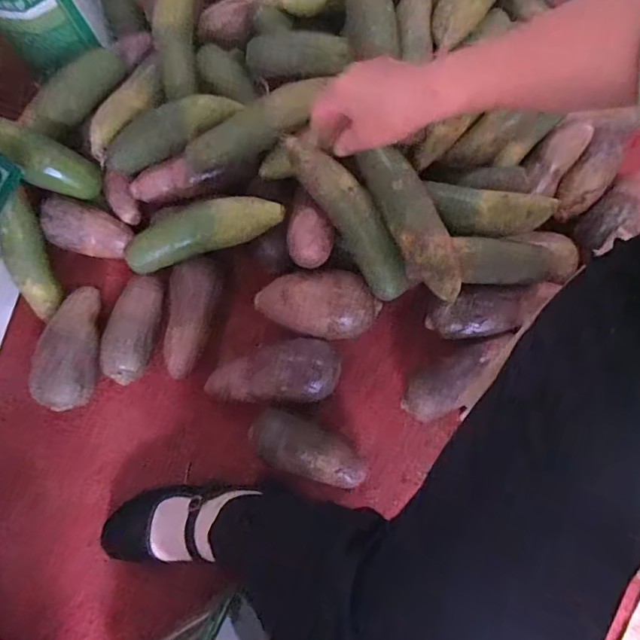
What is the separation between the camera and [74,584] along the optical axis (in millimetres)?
624

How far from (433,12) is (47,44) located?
21.60 inches

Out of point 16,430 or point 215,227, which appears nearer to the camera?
point 215,227

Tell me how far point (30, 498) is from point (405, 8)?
78.8 cm

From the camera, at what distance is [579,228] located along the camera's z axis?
26.71 inches

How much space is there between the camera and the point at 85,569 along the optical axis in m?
0.632

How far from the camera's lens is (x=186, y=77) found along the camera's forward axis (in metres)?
0.661

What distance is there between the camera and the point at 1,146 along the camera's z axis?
61.2 cm

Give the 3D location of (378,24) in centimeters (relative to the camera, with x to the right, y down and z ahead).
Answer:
(6.8, -34.2, 57.2)

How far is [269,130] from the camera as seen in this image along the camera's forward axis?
2.048 feet

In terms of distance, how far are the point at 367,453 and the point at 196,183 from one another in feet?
1.410

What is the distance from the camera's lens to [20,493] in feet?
2.189

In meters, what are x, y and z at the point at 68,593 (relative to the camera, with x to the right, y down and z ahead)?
(-0.316, 0.344, 0.620)

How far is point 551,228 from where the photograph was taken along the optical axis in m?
0.690

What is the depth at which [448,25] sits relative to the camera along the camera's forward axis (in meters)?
0.586

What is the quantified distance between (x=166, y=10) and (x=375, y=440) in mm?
628

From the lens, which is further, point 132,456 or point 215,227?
point 132,456

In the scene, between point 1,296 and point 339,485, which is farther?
point 1,296

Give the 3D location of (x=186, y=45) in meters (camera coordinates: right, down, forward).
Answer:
(-0.179, -0.367, 0.660)

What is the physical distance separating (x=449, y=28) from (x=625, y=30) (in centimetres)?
33.0

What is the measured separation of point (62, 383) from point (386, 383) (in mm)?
423
